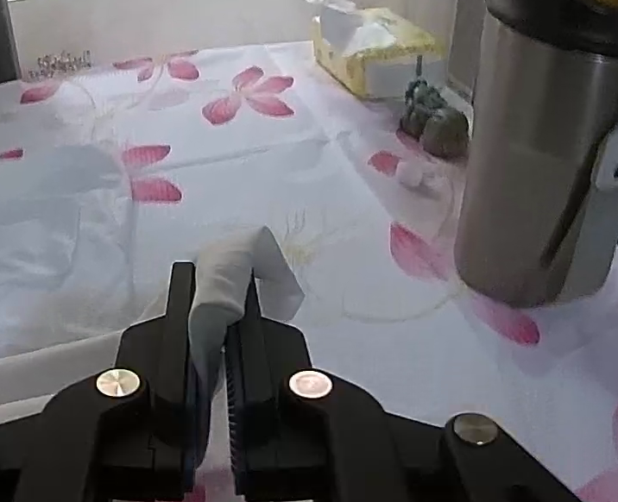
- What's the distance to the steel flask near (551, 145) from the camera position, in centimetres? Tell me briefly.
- Close to 20.5 cm.
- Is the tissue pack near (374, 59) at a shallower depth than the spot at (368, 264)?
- No.
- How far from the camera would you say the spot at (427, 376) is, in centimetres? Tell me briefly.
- Roughly 24.3 cm.
